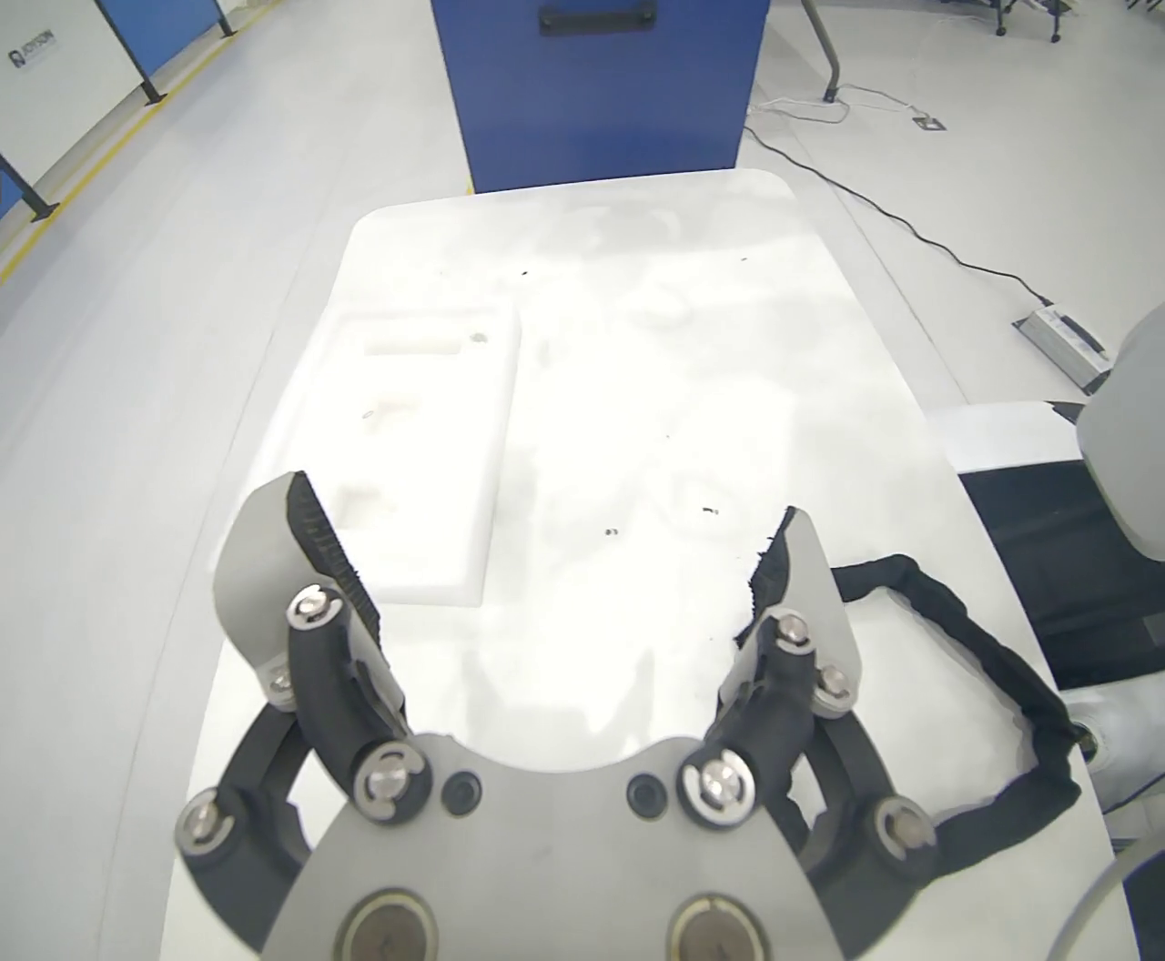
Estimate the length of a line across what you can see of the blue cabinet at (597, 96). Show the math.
Physical span ≈ 40.2 cm
Endpoints: (452, 96), (749, 96)
Span in pixels = 749 − 452 = 297 px
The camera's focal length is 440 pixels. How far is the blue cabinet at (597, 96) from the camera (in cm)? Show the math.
Depth = focal length × physical span ÷ span in pixels = 440 × 40.2 ÷ 297 = 59.6 cm
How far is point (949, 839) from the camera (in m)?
0.22
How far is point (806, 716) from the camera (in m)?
0.07
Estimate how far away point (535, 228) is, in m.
0.55
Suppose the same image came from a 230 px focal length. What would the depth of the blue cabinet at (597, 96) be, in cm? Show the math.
Depth = focal length × physical span ÷ span in pixels = 230 × 40.2 ÷ 297 = 31.1 cm
